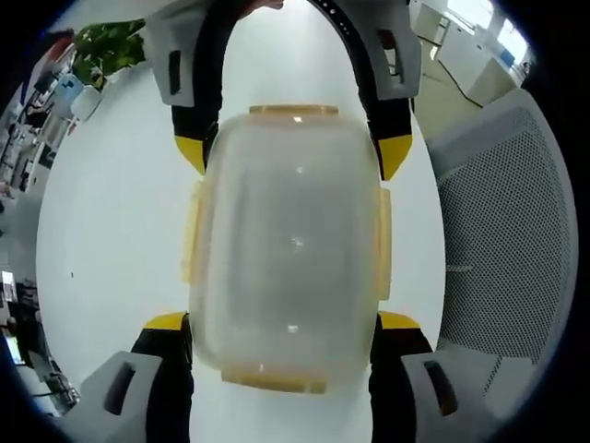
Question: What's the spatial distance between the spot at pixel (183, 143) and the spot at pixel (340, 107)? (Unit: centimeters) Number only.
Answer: 17.9

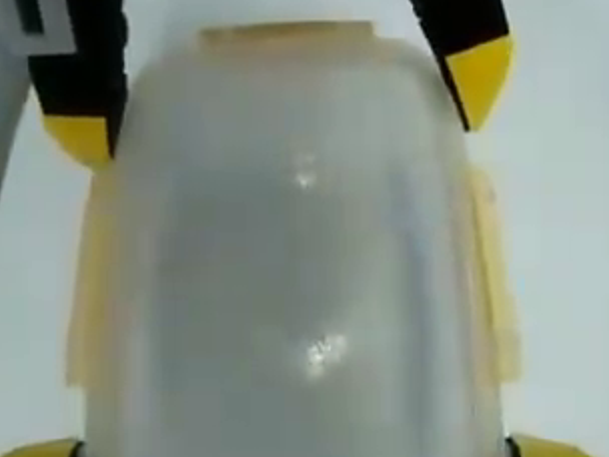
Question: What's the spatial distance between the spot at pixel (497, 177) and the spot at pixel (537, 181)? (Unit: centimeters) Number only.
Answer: 2.4

